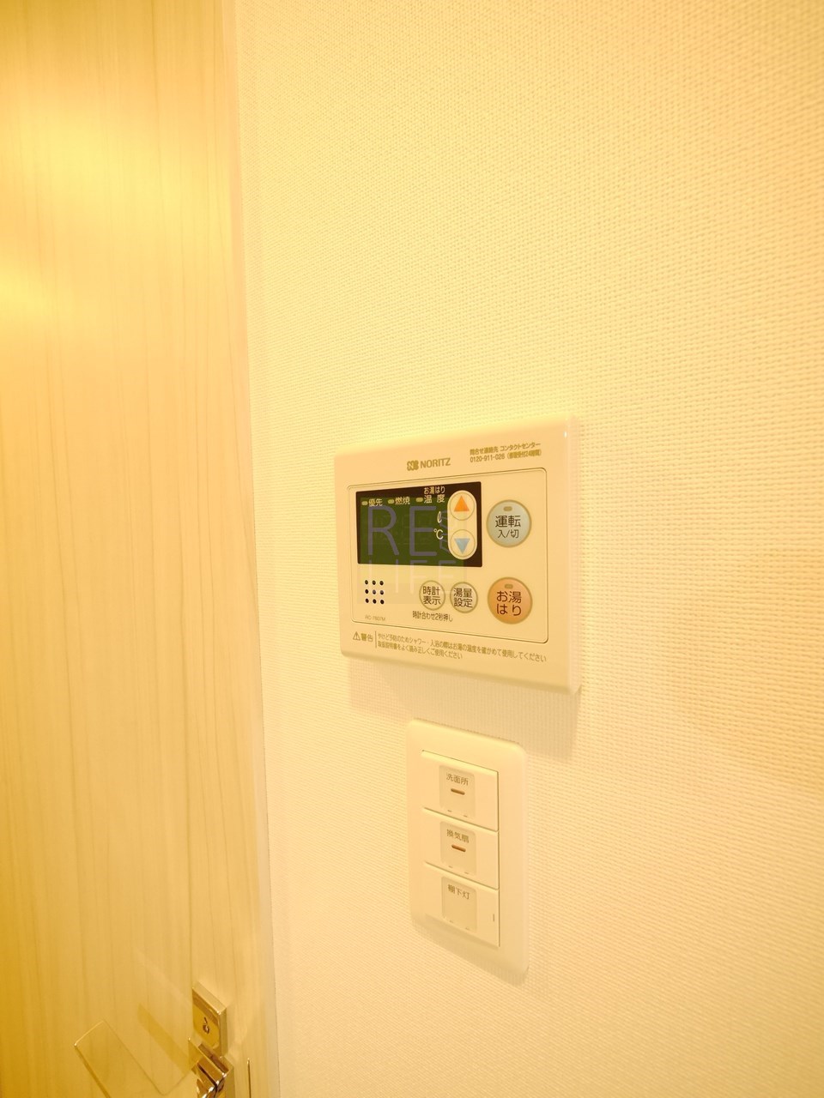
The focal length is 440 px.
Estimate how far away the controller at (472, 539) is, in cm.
23.0
